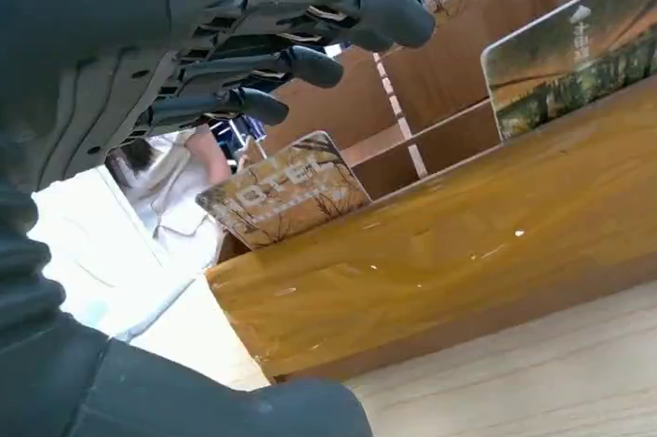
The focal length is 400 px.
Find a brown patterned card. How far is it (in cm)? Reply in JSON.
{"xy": [299, 190], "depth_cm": 14.8}
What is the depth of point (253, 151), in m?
0.26
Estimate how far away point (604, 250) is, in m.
0.14
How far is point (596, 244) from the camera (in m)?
0.14
